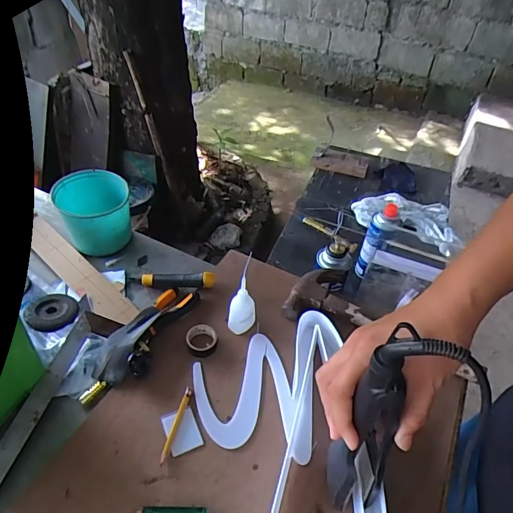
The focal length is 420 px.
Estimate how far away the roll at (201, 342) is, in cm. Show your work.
Edge pixels: (201, 323), (201, 357)
Real size parallel to the image plane ≈ 4.8 cm
Apparent size = 357 - 323 = 34 px
Distance = focal length * real size / apparent size = 420 * 4.8 / 34 = 59.3 cm
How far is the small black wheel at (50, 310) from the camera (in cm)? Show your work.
Edge pixels: (22, 313), (78, 312)
Real size parallel to the image plane ≈ 8.7 cm
Apparent size = sqrt((78 - 22)^2 + (313 - 312)^2) = 56 px
Distance = focal length * real size / apparent size = 420 * 8.7 / 56 = 65.2 cm
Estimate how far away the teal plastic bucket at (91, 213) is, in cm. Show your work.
Edge pixels: (92, 169), (92, 256)
Real size parallel to the image plane ≈ 15.7 cm
Apparent size = 256 - 169 = 87 px
Distance = focal length * real size / apparent size = 420 * 15.7 / 87 = 75.8 cm
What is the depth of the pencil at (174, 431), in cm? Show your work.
Edge pixels: (190, 388), (160, 465)
Real size parallel to the image plane ≈ 10.4 cm
Apparent size = sqrt((190 - 160)^2 + (465 - 388)^2) = 83 px
Distance = focal length * real size / apparent size = 420 * 10.4 / 83 = 52.6 cm
